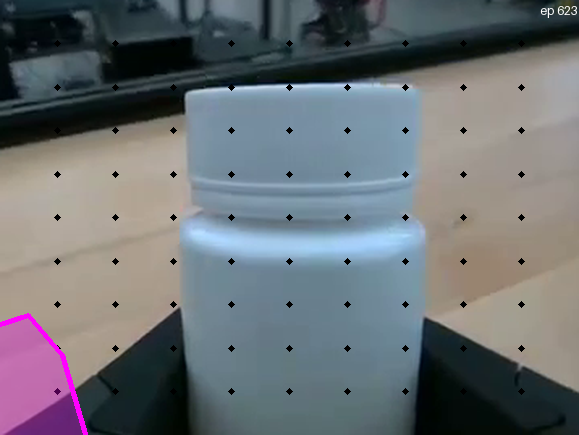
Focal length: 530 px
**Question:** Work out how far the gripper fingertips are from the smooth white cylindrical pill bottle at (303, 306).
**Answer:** The smooth white cylindrical pill bottle at (303, 306) is 37 millimeters away.

